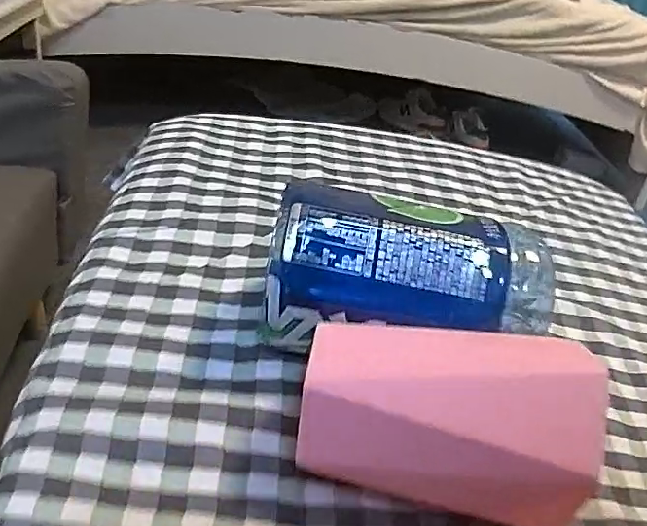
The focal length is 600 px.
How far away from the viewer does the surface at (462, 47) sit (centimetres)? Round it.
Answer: 152 centimetres
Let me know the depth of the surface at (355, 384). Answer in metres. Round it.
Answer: 0.18 metres
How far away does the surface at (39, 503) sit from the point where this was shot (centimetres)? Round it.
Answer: 17 centimetres
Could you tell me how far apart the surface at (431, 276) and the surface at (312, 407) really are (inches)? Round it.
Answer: 3 inches
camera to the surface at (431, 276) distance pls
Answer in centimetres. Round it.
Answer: 22 centimetres
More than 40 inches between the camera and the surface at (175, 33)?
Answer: yes
